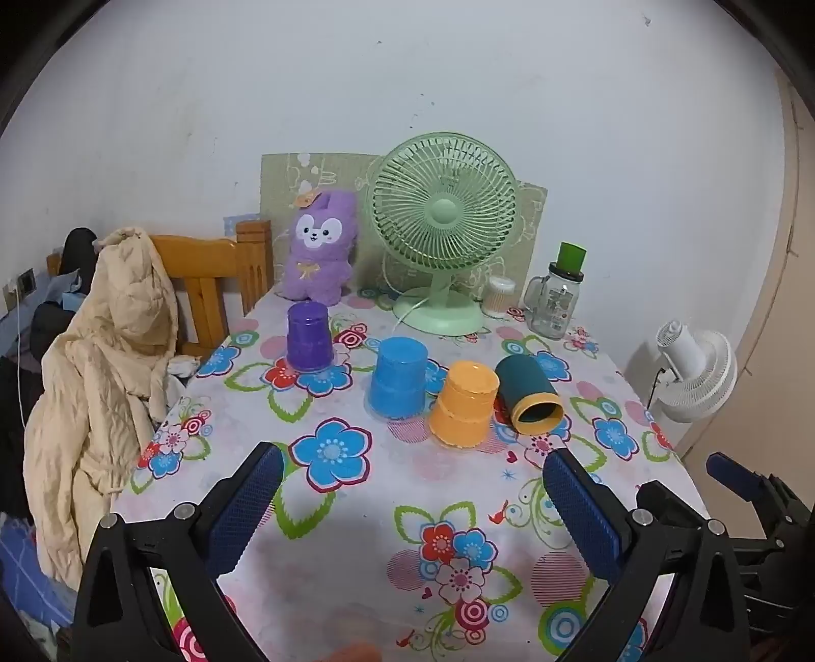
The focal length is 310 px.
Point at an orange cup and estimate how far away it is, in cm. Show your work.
Pixel: (459, 417)
Edges: (452, 445), (475, 362)
Span in pixels = √((475 − 452)² + (445 − 362)²) = 86 px
True span ≈ 9.0 cm
Distance = focal length × true span / span in pixels = 310 × 9.0 / 86 = 32.4 cm
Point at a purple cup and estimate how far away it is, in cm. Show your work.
Pixel: (309, 348)
Edges: (306, 301), (310, 371)
Span in pixels = √((310 − 306)² + (371 − 301)²) = 70 px
True span ≈ 9.3 cm
Distance = focal length × true span / span in pixels = 310 × 9.3 / 70 = 41.2 cm
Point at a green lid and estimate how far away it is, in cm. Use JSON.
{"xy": [570, 258], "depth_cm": 50.8}
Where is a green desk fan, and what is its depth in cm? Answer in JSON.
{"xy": [442, 208], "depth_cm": 38.1}
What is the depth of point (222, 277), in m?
0.631
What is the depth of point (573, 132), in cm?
47.3
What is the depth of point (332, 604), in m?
0.177
